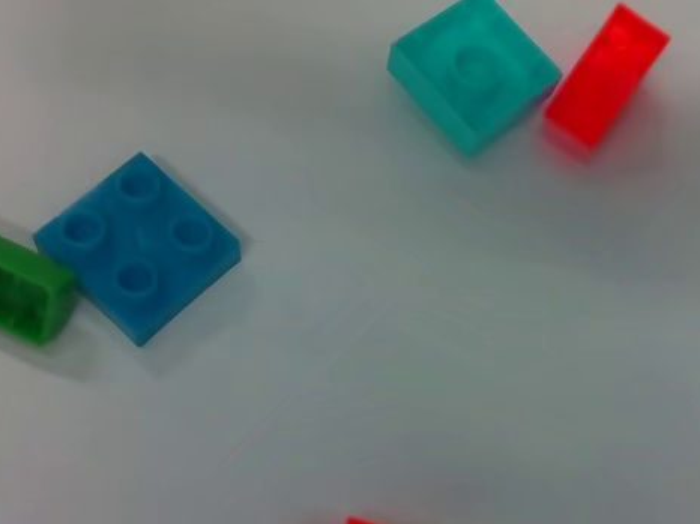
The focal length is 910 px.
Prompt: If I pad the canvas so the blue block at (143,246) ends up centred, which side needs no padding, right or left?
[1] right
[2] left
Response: 1

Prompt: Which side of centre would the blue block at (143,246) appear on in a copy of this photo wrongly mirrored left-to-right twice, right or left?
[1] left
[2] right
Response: 1

